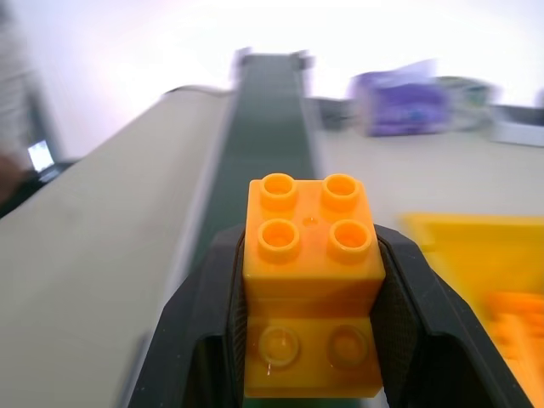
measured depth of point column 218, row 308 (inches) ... 2.4
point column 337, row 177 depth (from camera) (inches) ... 3.5
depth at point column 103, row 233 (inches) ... 12.0
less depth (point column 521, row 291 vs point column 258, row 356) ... point column 258, row 356
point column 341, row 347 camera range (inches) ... 3.1
